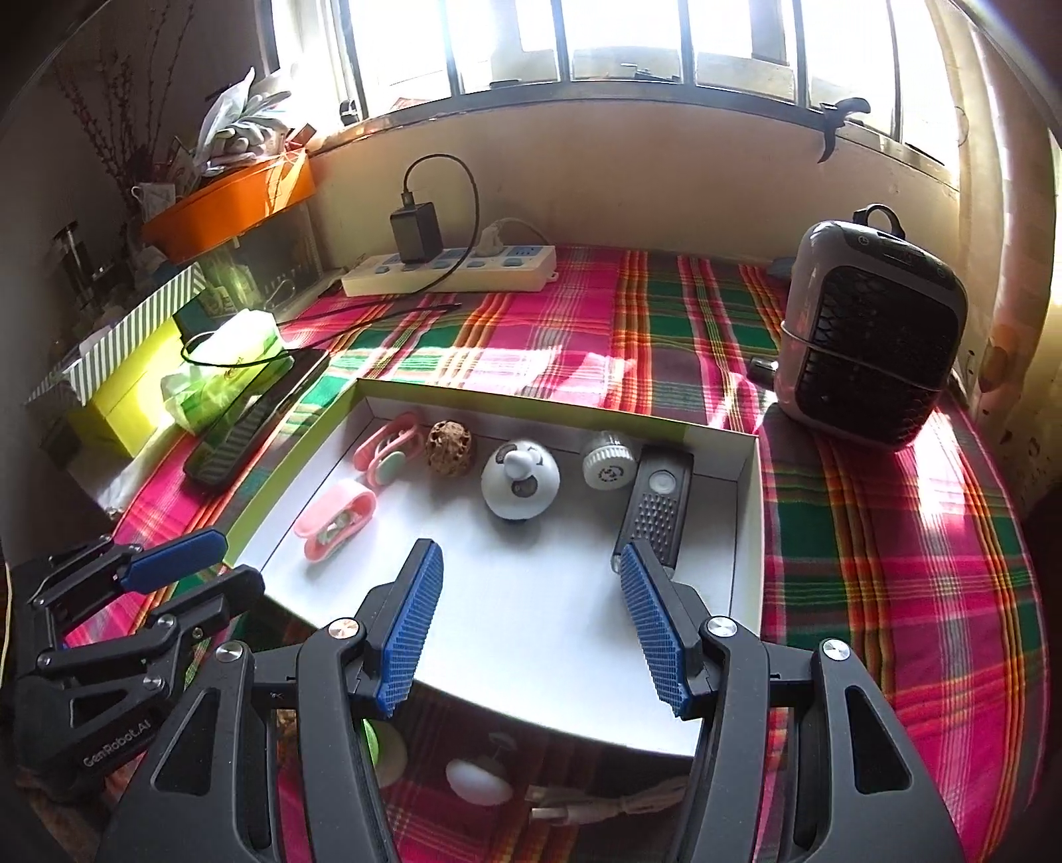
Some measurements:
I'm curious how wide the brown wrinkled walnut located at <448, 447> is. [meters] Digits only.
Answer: 0.025
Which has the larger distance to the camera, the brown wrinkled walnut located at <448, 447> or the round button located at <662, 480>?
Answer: brown wrinkled walnut
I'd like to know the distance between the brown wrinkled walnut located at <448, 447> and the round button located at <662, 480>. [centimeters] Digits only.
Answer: 10.6
